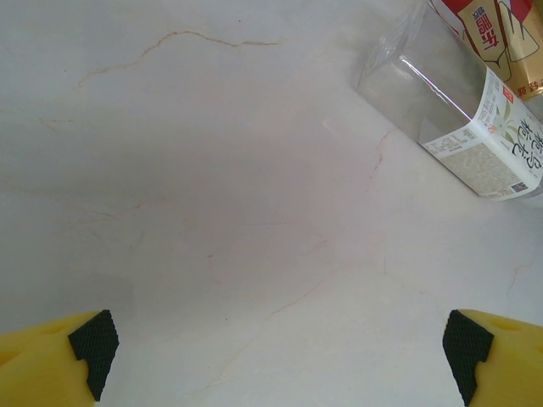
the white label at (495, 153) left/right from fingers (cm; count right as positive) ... 15.5
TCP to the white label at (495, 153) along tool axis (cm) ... 15.8
